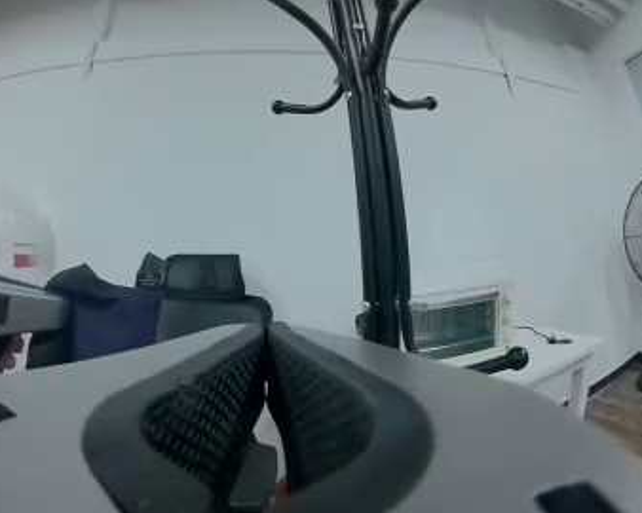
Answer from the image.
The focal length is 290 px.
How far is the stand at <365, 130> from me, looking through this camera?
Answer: 31.3cm
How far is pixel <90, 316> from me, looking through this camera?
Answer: 17.4cm
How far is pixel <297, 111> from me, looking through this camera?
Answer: 37.5cm
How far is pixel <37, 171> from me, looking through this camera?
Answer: 96.1cm
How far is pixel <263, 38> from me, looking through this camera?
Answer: 122.1cm
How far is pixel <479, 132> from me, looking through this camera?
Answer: 149.5cm
